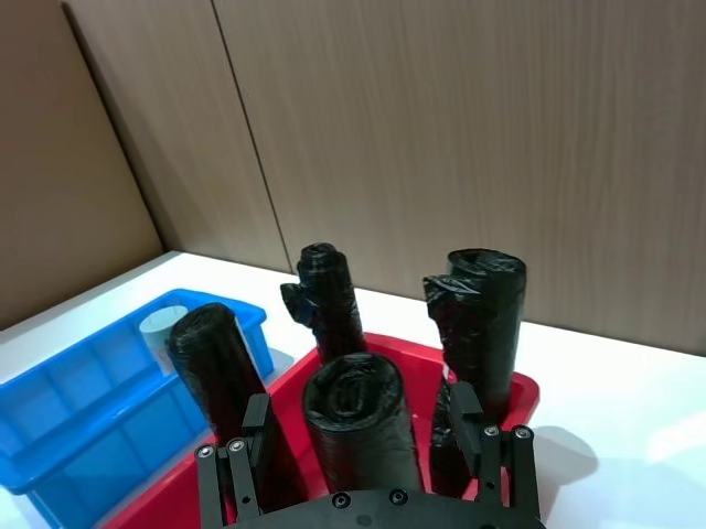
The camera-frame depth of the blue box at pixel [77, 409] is 46.4 centimetres.
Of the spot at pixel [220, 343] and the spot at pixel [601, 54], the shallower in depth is the spot at pixel [220, 343].
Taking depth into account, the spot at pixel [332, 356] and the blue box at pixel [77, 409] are 32.0 centimetres apart.
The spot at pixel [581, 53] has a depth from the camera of 32.6 centimetres.
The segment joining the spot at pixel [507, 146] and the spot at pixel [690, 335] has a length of 22.6 centimetres.
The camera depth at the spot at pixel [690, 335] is 36.9 centimetres.
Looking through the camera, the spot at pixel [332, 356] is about 33.4 centimetres away.
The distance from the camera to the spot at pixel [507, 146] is 39.3 centimetres.
